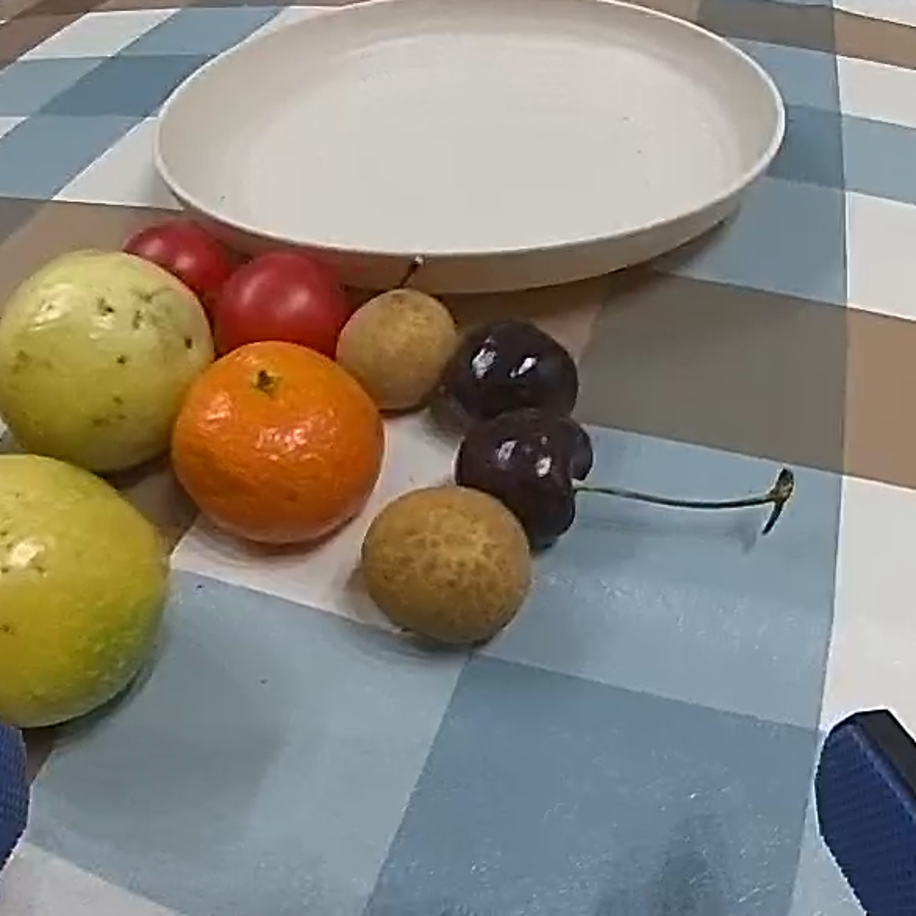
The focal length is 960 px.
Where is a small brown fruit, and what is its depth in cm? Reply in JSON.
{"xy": [441, 561], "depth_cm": 17.7}
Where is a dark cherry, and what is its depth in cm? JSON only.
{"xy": [511, 364], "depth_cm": 21.8}
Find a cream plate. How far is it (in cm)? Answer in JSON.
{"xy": [519, 138], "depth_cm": 33.5}
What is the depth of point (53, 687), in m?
0.159
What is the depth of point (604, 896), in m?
0.152
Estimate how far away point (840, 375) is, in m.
0.239
